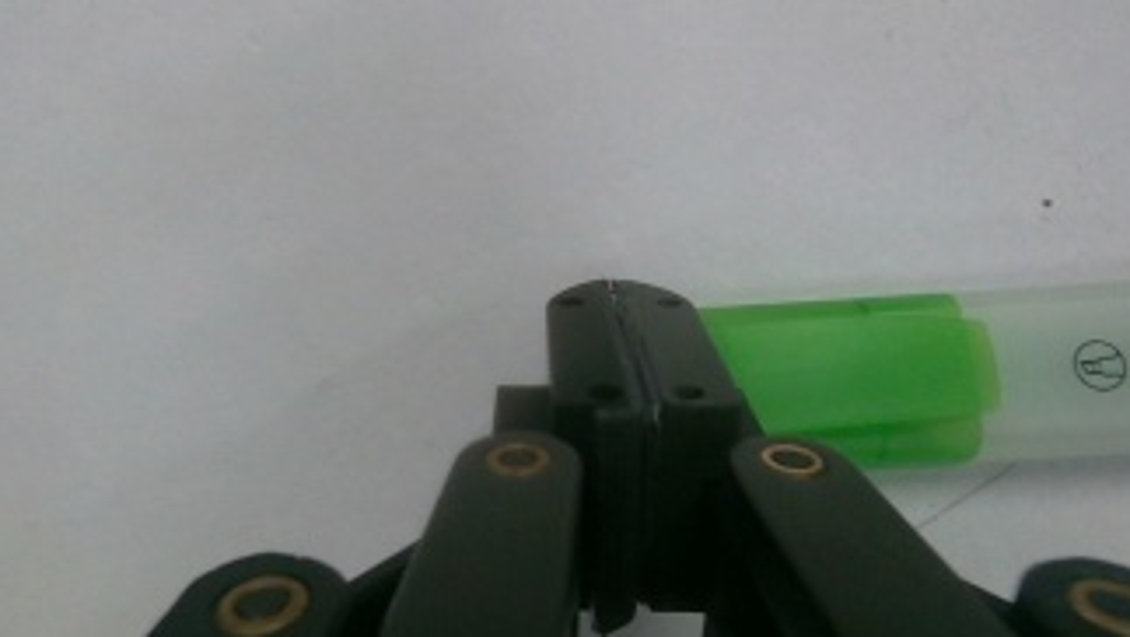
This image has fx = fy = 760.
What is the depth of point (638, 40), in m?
0.123
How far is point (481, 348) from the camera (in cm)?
11.2
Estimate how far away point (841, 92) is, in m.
0.121
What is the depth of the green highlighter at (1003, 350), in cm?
11.6
